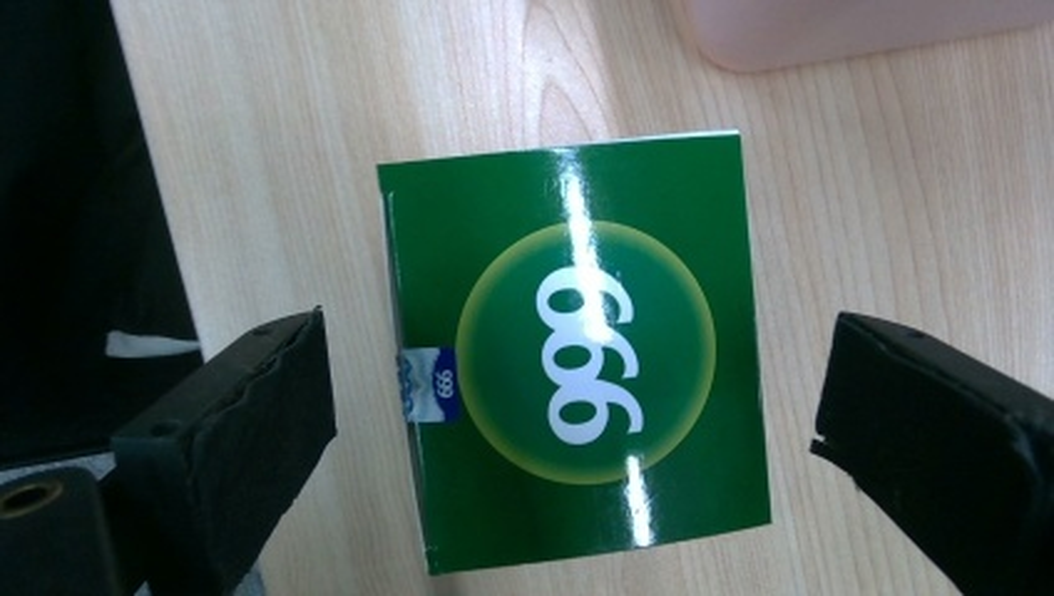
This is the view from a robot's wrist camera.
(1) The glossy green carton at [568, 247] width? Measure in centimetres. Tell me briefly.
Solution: The width across the glossy green carton at [568, 247] works out to 7.4 cm.
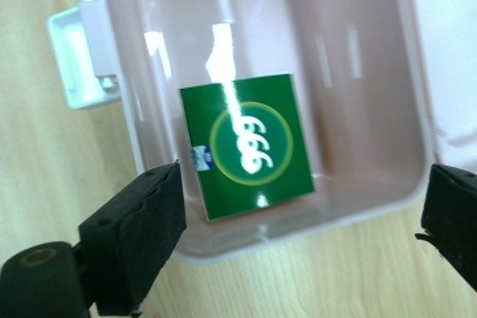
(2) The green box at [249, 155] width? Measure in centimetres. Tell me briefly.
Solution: The width across the green box at [249, 155] works out to 7.3 cm.
